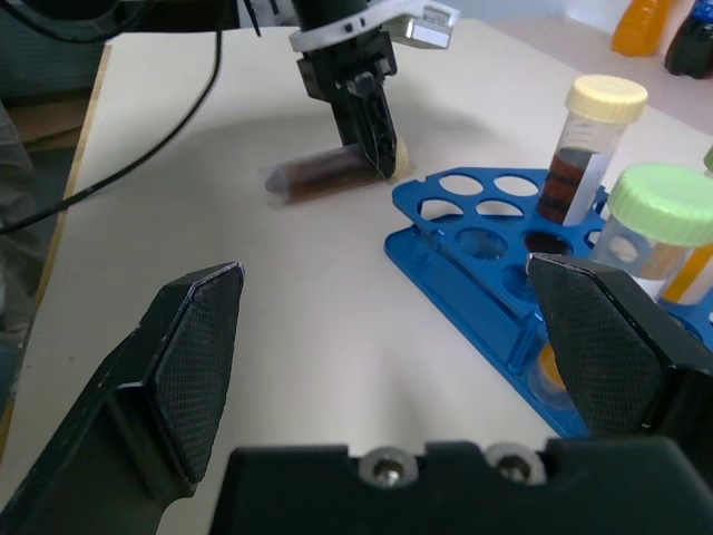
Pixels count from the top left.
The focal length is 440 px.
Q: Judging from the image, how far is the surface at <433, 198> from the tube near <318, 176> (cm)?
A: ~10.0 cm.
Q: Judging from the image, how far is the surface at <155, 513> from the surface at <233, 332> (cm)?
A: ~3.7 cm.
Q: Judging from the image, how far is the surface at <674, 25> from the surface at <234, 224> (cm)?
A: ~68.0 cm.
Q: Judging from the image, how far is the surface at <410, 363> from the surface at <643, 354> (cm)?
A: ~16.6 cm.
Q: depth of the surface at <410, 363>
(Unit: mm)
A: ~225 mm.
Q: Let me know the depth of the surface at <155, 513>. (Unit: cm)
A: ~6.7 cm.
